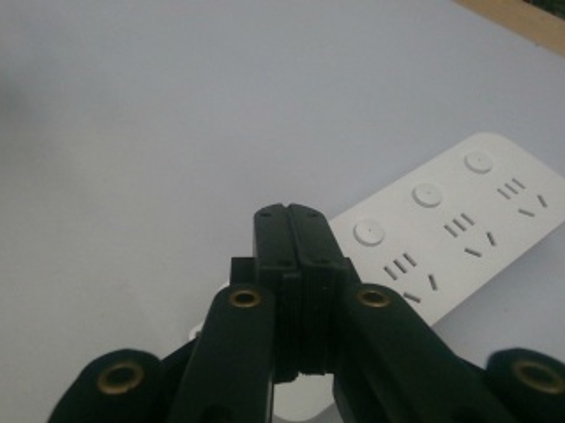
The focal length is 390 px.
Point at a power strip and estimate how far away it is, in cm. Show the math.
Pixel: (431, 237)
Edges: (418, 168), (497, 272)
Size in pixels = √((497 − 418)² + (272 − 168)²) = 131 px
True size ≈ 6.6 cm
Distance = focal length × true size ÷ size in pixels = 390 × 6.6 ÷ 131 = 19.6 cm
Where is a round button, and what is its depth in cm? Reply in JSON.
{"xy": [368, 230], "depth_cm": 19.1}
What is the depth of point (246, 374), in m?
0.053
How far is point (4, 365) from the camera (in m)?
0.186
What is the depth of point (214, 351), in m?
0.057
